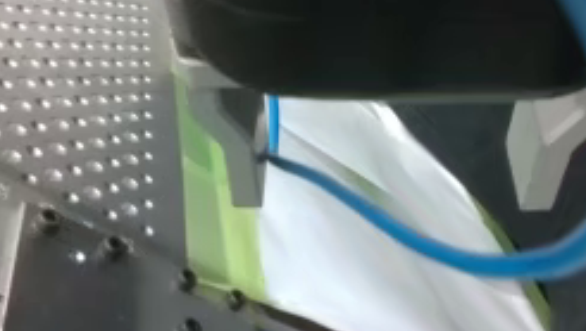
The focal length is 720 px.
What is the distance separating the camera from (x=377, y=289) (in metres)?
0.492

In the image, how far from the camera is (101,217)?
34.3 centimetres

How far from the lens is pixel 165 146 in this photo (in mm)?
426

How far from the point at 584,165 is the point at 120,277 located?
0.585 metres

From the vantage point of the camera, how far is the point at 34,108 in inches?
14.47

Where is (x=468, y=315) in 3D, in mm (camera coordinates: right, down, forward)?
(142, 122, 583)

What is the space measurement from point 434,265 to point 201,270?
293 millimetres

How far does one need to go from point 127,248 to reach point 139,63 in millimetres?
177

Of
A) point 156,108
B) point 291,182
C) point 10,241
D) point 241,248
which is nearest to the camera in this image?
point 10,241

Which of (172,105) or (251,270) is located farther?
(172,105)

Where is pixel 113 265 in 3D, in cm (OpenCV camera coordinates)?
(-7.8, 4.3, 32.2)

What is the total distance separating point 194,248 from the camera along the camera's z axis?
37.6 centimetres

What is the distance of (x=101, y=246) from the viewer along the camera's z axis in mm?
322

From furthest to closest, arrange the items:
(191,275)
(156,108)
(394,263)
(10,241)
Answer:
(394,263)
(156,108)
(191,275)
(10,241)

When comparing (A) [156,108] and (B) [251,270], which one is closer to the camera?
(B) [251,270]

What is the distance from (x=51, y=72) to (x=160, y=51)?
123 millimetres

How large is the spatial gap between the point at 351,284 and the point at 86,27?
0.771 ft

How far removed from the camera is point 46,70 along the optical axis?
399 mm

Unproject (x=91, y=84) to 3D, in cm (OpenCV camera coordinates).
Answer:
(-11.4, -4.6, 41.9)

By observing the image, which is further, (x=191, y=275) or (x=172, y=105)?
(x=172, y=105)

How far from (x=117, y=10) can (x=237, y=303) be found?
0.821ft

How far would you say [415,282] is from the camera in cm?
55.0

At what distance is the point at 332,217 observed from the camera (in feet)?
1.701
